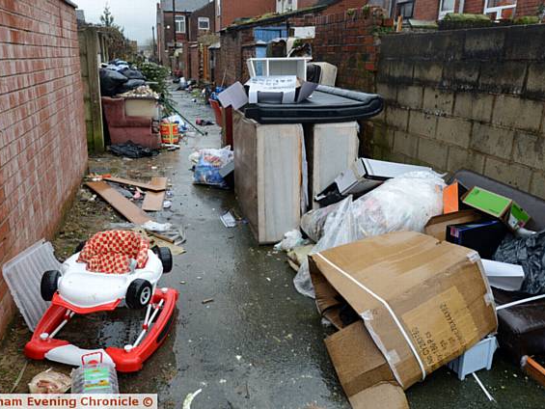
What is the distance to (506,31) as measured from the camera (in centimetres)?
347

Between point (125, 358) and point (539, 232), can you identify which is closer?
point (125, 358)

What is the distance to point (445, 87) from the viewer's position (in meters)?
4.19

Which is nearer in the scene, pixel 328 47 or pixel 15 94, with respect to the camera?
pixel 15 94

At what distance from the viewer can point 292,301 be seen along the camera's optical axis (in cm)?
340

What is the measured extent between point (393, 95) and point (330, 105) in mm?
1118

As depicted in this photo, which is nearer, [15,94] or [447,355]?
[447,355]

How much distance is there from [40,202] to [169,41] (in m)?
47.6

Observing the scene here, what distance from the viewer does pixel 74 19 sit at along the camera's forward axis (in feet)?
20.0

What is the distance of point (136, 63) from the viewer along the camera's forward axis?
1348cm

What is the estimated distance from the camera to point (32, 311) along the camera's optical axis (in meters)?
2.80

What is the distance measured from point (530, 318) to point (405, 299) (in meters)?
0.82

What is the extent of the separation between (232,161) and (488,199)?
12.3ft

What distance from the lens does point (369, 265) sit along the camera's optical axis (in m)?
2.76

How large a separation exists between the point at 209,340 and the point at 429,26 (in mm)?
5318

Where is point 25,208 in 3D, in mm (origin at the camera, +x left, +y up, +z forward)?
(1813, -32, 3292)

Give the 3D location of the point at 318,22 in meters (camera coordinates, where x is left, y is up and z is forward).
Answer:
(-0.68, 2.69, 6.71)

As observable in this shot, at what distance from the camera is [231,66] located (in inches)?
606

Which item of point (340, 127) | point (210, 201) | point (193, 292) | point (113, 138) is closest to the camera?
point (193, 292)

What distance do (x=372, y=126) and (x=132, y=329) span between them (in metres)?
3.78

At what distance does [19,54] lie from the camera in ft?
11.0

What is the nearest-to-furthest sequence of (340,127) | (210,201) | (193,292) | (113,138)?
(193,292) < (340,127) < (210,201) < (113,138)

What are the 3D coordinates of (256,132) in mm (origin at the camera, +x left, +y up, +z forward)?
(151, 660, 4150)
